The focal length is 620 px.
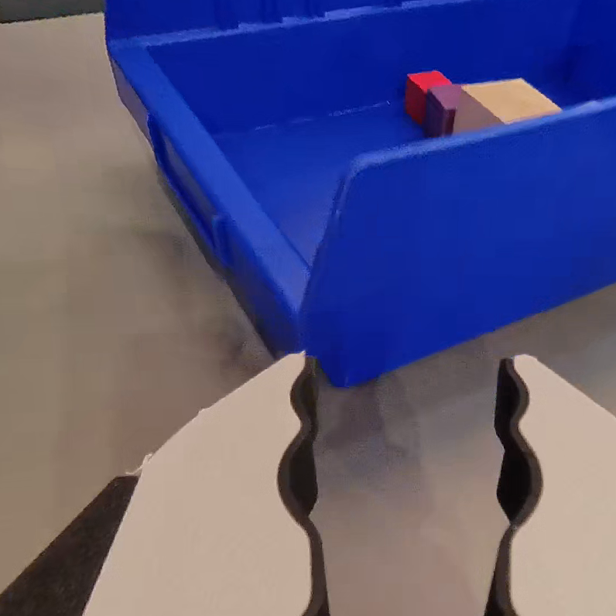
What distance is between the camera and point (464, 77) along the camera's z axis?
408 mm

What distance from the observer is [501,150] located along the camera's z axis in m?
0.173

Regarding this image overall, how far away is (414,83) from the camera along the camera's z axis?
1.210 feet

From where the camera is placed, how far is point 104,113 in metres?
0.389

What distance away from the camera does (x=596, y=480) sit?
0.083 metres

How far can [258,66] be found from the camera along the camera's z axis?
353mm

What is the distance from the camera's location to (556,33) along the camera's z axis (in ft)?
1.362
